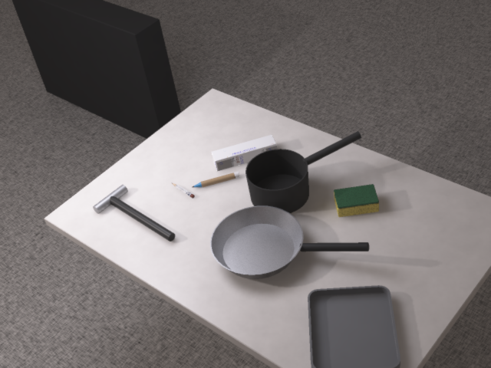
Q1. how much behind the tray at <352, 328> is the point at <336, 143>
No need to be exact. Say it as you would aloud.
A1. one foot

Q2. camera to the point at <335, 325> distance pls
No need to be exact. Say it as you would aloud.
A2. five feet

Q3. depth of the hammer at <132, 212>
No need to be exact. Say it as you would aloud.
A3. seven feet

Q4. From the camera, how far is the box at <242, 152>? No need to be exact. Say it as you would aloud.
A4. seven feet

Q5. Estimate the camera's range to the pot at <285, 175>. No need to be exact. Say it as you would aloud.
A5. seven feet

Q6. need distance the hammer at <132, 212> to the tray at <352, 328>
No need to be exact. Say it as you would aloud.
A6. two feet

